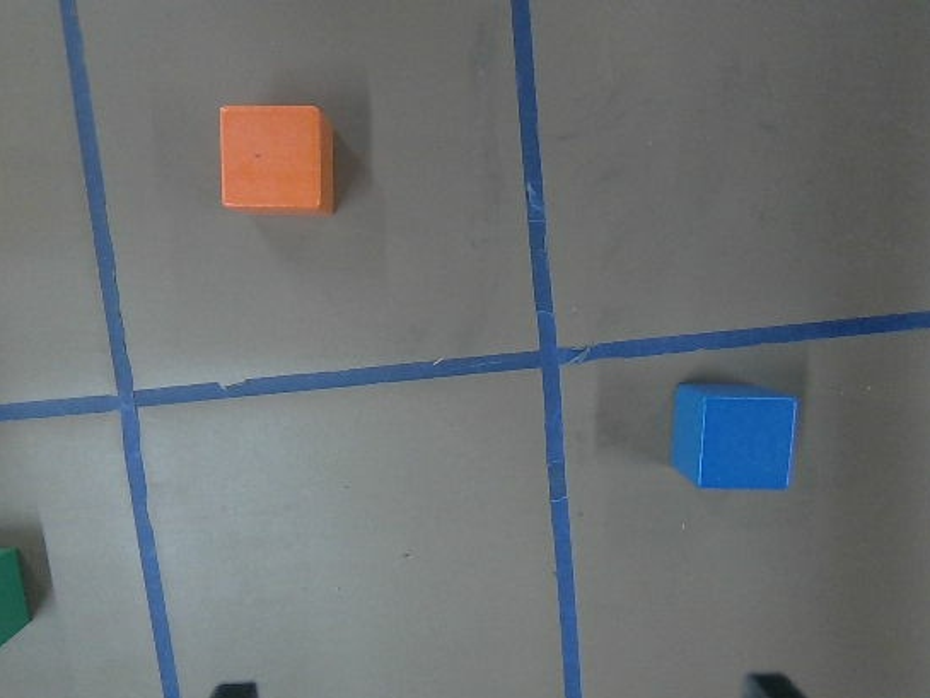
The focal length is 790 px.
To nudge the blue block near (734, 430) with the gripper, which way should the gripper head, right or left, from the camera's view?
Right
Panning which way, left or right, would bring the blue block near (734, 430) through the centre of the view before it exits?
Right
